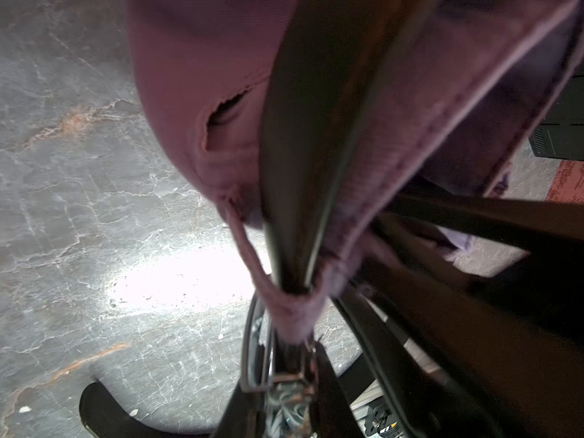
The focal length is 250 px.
| camera-to-surface at (56, 37) distance (cm) | 13.8 |
| 3D distance between the surface at (180, 251) and the surface at (86, 338) (cm) | 9.6 |
| est. distance the surface at (56, 37) to the surface at (80, 131) (cm) | 4.8 |
| camera range to the surface at (86, 338) (cm) | 19.4 |
